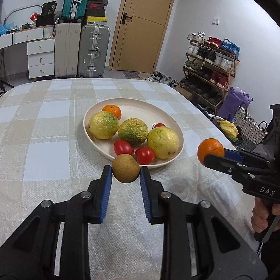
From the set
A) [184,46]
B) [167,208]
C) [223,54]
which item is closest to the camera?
[167,208]

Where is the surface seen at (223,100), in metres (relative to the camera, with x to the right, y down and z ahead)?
(1.195, -0.534, 1.537)

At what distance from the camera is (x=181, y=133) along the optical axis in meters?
0.318

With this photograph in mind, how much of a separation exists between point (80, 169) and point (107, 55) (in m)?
2.621

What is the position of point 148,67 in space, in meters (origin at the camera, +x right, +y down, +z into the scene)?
(0.224, -1.648, 2.683)

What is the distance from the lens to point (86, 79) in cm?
49.7

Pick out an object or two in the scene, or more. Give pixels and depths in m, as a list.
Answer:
- wooden door [140, 36]: 2.059 m
- open shoe rack [211, 62]: 1.363 m
- beige-and-white checked tablecloth [42, 133]: 0.238 m

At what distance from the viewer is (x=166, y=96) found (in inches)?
21.75

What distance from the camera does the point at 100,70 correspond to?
5.944 ft

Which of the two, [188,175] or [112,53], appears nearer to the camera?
[188,175]

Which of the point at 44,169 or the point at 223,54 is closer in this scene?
the point at 44,169

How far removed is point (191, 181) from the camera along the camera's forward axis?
0.257 metres

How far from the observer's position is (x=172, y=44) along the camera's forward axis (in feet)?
7.255

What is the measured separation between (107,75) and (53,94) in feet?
6.712

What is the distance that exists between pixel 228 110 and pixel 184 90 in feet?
2.512

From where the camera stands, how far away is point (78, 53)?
4.909 ft

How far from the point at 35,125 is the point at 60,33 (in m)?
1.834

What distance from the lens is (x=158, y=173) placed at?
0.827ft
